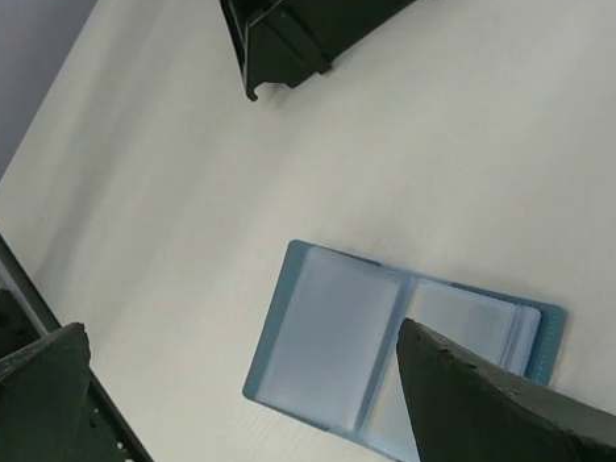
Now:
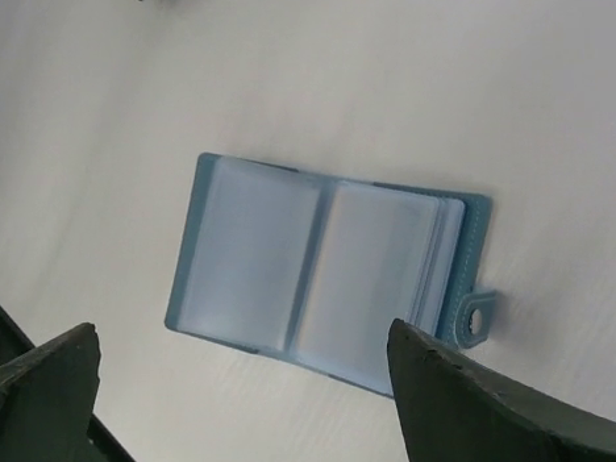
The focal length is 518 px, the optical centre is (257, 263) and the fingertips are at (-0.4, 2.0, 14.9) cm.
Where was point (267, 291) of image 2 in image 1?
[342, 373]
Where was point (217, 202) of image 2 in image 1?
[305, 287]
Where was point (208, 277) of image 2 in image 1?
[289, 354]
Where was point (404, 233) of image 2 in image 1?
[480, 334]
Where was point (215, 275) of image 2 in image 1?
[296, 353]
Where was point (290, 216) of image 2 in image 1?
[370, 306]
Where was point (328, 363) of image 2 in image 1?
[396, 449]
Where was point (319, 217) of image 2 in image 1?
[397, 310]
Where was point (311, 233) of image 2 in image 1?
[389, 324]
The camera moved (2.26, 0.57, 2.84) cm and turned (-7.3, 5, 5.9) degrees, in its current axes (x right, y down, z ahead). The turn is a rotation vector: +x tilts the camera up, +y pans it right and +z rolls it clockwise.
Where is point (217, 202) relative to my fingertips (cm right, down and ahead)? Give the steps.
Same point in image 1: (305, 287)
Lens distortion: small
With the camera's turn undone = (305, 287) rotated by (7.3, -5, -5.9) degrees = (259, 218)
Parallax in x = 259 − 217 = 42 px
Pixels from centre = 259 − 257 = 2 px
Depth = (focal length × move right − pixels from centre × move ahead) ÷ parallax = (518 × 2.26 − 2 × 2.84) ÷ 42 = (1170.68 − 5.68) ÷ 42 = 1165 ÷ 42 = 27.7 cm
Right of the camera = (x − centre x) × depth ÷ focal length = (217 − 257) × 27.7 ÷ 518 = -2.1 cm
Down from the camera = (y − centre y) × depth ÷ focal length = (202 − 263) × 27.7 ÷ 518 = -3.3 cm
Offset = (right, down, depth) − fingertips = (-2.1, -3.3, 27.7) − (-0.4, 2.0, 14.9) = (-1.7, -5.3, 12.8) cm
Is that point where the fingertips would close? no
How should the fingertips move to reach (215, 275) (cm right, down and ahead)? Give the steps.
Same point in image 1: (296, 353)
Lens distortion: small
With the camera's turn undone = (296, 353) rotated by (7.3, -5, -5.9) degrees = (256, 284)
Parallax in x = 256 − 215 = 41 px
Pixels from centre = 256 − 257 = -1 px
Depth = (focal length × move right − pixels from centre × move ahead) ÷ parallax = (518 × 2.26 − (-1) × 2.84) ÷ 41 = (1170.68 − (-2.84)) ÷ 41 = 1173.52 ÷ 41 = 28.6 cm
Right of the camera = (x − centre x) × depth ÷ focal length = (215 − 257) × 28.6 ÷ 518 = -2.3 cm
Down from the camera = (y − centre y) × depth ÷ focal length = (275 − 263) × 28.6 ÷ 518 = 0.7 cm
Offset = (right, down, depth) − fingertips = (-2.3, 0.7, 28.6) − (-0.4, 2.0, 14.9) = (-1.9, -1.3, 13.7) cm
Is that point where the fingertips would close? no
